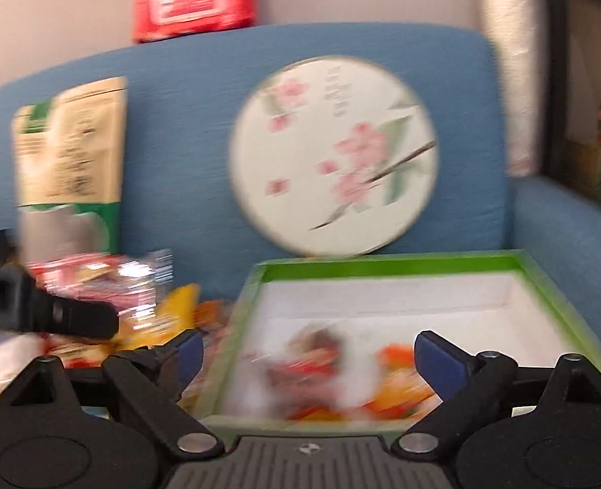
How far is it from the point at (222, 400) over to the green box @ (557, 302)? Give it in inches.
10.9 inches
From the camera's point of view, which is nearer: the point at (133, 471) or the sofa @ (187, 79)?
the point at (133, 471)
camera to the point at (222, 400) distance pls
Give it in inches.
9.0 inches
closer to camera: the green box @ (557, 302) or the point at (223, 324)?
the green box @ (557, 302)
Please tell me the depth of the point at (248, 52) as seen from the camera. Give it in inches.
15.3 inches
